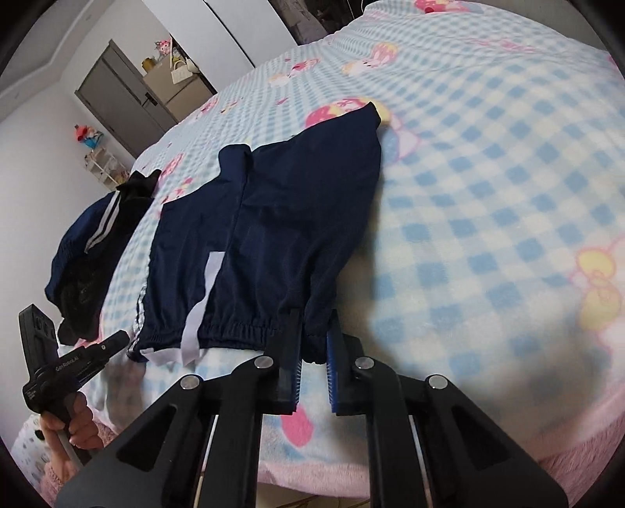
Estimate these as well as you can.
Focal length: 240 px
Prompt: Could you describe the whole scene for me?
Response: A black two-jawed gripper is at a navy garment with a white stripe, which is spread on a bed with a pastel checked cover. Another dark garment lies near the edge of the bed, and a hand at the left holds a second black device. Behind the bed are white walls, a grey door and some cabinets.

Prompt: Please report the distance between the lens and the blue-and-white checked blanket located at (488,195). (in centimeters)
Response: 12.0cm

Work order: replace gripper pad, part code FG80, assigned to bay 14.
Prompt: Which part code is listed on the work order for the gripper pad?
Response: FG80

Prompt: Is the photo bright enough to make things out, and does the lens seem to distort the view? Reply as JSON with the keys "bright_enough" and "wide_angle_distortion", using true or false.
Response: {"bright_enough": true, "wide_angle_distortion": true}

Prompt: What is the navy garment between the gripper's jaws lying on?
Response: It is lying on a bed covered with a checked, cartoon-patterned blanket.

